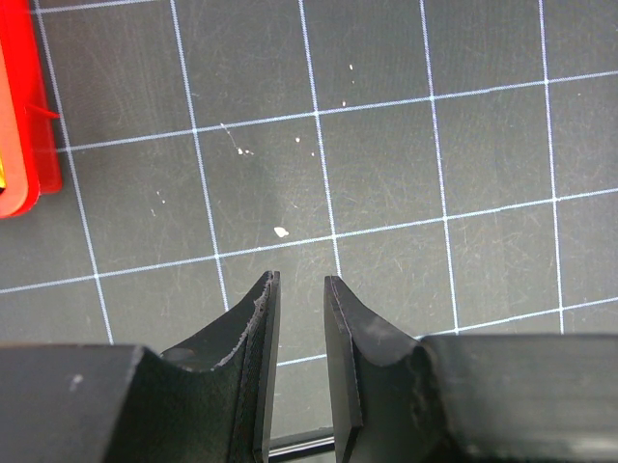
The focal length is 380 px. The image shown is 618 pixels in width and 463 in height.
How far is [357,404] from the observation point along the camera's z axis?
0.06 m

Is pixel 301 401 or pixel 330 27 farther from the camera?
pixel 301 401

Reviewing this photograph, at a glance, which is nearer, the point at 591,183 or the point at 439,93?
the point at 439,93

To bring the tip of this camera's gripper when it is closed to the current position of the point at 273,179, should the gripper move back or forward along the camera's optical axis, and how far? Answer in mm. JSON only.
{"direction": "forward", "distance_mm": 180}

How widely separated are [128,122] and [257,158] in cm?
10.9

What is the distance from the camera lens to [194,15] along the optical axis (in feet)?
1.01

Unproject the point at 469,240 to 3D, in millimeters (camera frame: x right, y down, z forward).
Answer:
(149, 7, 353)

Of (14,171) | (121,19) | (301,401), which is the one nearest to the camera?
(14,171)

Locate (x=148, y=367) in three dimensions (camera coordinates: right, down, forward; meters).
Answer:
(-0.015, 0.012, 0.035)

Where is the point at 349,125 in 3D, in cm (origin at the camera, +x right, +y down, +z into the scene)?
(3.4, -9.4, 33.0)

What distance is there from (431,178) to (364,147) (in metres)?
0.07

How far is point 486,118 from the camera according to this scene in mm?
341

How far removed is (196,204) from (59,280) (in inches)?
5.25

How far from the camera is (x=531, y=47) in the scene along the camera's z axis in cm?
33.8

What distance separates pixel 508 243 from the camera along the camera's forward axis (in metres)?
0.36

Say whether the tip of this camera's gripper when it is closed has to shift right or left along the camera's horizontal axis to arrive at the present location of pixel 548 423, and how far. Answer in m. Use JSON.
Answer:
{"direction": "right", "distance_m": 0.022}

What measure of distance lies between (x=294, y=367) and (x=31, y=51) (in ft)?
1.11

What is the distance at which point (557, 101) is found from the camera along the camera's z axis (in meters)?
0.35

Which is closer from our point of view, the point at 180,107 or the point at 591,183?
the point at 180,107

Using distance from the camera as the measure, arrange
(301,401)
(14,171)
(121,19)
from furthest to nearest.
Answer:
(301,401) > (121,19) > (14,171)

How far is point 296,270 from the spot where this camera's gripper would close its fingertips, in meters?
0.19

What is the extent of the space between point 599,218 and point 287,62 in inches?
12.98

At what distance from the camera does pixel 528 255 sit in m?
0.36

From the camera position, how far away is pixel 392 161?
0.34m

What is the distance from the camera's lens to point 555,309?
37.0 centimetres

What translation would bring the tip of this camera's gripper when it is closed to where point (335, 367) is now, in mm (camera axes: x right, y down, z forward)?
(10, 16, -53)

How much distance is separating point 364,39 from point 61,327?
361 mm
